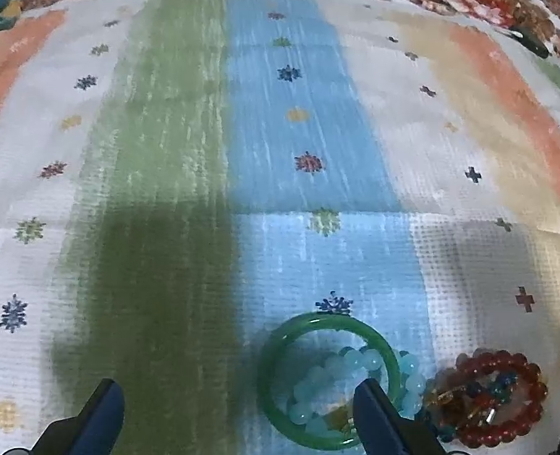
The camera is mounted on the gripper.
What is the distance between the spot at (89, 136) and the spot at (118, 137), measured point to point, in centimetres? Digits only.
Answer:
2.5
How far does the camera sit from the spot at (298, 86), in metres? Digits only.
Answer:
0.326
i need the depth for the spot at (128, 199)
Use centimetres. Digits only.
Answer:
23.4
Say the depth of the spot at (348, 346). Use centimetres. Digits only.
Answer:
19.7
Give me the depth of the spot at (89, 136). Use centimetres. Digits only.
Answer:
26.6
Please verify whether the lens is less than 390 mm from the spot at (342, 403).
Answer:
Yes
